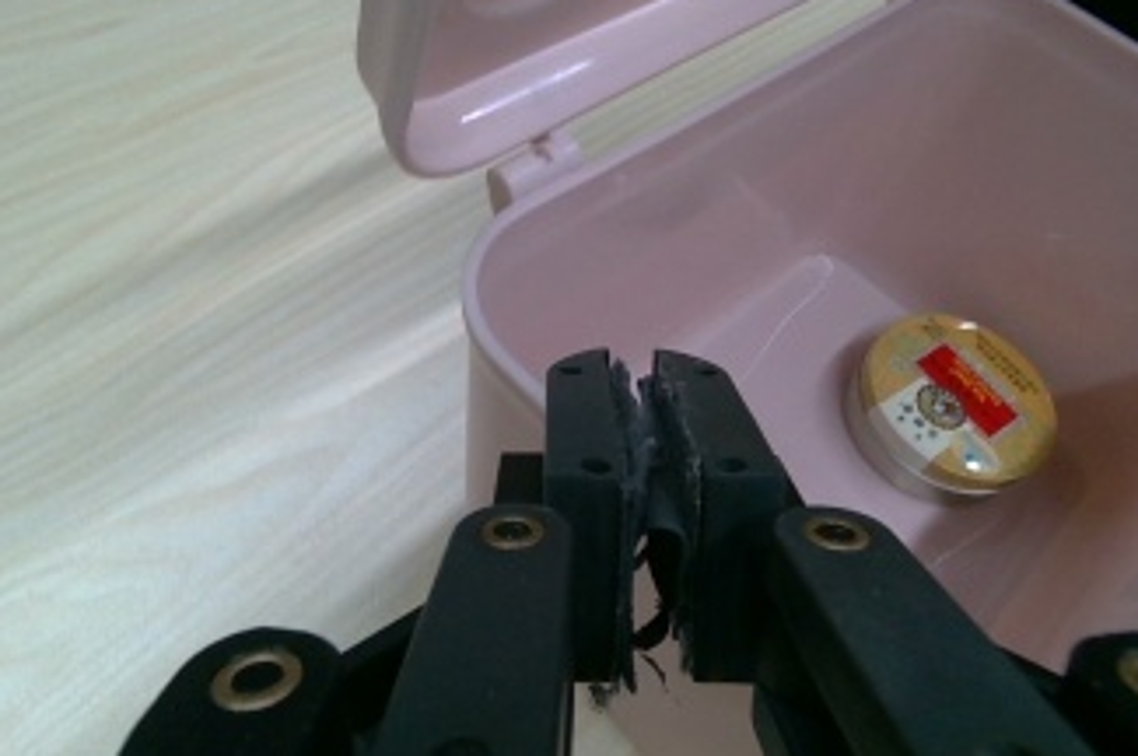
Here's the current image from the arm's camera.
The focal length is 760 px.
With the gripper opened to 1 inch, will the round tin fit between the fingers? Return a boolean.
false
